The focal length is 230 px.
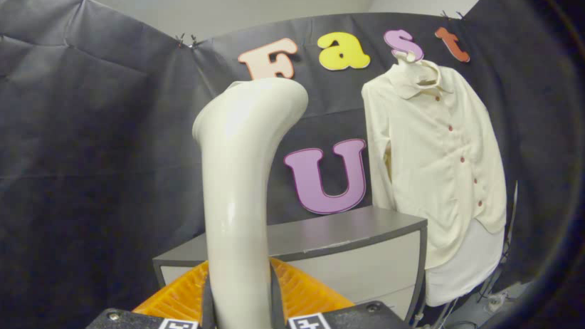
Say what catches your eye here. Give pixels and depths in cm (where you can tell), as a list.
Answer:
- shirt [440, 159]: 51.3 cm
- black booth wall [31, 144]
- garment steamer [241, 180]

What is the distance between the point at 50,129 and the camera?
303 millimetres

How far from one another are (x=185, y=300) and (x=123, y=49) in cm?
83.0

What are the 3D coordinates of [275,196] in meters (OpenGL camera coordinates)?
(-0.063, -0.144, -0.898)

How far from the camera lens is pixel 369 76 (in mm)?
902

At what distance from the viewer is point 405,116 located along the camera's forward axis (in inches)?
21.53

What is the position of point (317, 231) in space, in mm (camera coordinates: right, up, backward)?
(58, -160, -475)

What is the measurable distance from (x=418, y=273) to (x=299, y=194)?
59.7 cm

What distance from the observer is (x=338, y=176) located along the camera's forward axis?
0.862 m

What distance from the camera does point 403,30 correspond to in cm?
95.1

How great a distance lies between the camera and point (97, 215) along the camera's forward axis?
41.8 centimetres

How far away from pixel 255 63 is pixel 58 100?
798mm

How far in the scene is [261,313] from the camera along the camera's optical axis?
0.093 m

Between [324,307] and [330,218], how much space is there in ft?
1.664

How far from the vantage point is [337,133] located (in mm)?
871

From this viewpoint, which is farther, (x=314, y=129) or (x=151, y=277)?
(x=314, y=129)

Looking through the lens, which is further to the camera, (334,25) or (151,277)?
(334,25)
